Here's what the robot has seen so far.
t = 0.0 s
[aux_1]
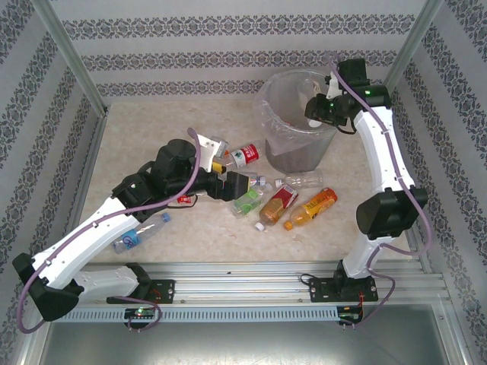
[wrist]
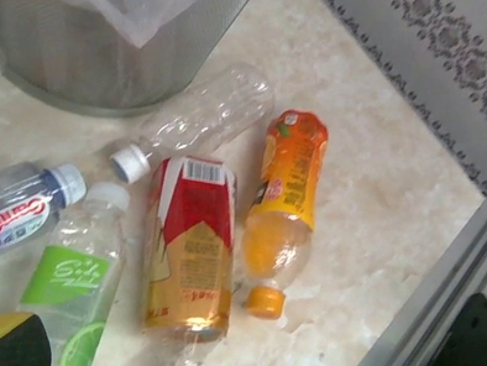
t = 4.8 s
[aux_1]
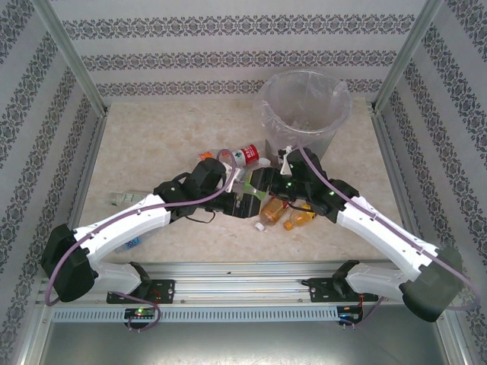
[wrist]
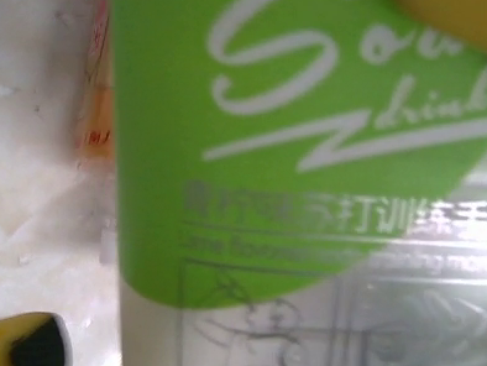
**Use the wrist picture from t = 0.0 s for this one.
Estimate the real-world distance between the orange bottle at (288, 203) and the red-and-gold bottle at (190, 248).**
roughly 10.3 cm

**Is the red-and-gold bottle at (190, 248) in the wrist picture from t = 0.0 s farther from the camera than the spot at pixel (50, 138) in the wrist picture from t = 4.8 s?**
yes

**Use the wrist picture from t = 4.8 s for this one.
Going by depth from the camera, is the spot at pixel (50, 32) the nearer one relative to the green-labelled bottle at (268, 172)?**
no

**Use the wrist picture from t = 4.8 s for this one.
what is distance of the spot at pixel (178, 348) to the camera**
roughly 6.9 cm

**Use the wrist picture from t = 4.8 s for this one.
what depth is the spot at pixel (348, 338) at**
roughly 6.5 cm

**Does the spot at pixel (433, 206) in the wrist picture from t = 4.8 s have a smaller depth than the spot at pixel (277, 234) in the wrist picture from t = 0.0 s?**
yes

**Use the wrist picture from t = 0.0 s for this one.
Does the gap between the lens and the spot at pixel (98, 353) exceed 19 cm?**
yes

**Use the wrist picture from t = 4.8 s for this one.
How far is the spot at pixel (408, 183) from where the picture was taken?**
roughly 5.9 cm

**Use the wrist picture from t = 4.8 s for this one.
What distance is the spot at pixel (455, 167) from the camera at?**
roughly 5.8 cm

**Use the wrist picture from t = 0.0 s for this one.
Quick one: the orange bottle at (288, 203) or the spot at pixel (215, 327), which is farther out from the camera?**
the orange bottle at (288, 203)

